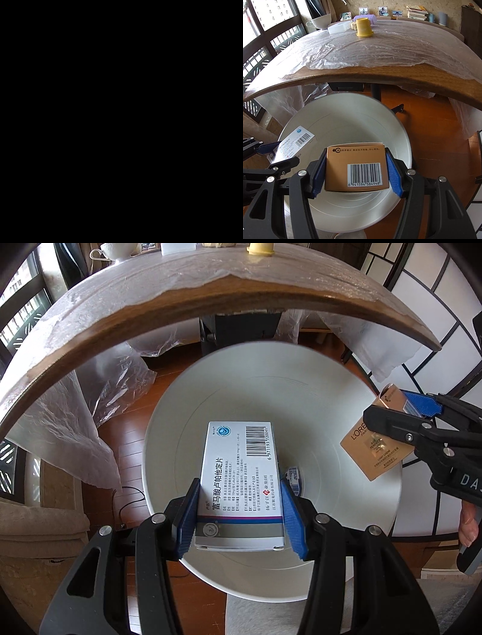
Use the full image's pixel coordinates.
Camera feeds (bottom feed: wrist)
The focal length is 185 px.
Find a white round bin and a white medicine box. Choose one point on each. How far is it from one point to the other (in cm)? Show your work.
White round bin: at (346, 412), depth: about 21.1 cm
White medicine box: at (241, 481), depth: about 10.6 cm
Difference across the image: about 15.2 cm
Depth difference = 21.1 - 10.6 = 10.5 cm
Distance = sqrt(difference across the image^2 + depth difference^2) = sqrt(15.2^2 + 10.5^2) = 18.5 cm
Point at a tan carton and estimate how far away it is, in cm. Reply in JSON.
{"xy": [375, 448], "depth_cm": 11.0}
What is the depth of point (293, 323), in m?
0.59
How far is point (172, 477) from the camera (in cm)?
17.2
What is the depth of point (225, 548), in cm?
8.3
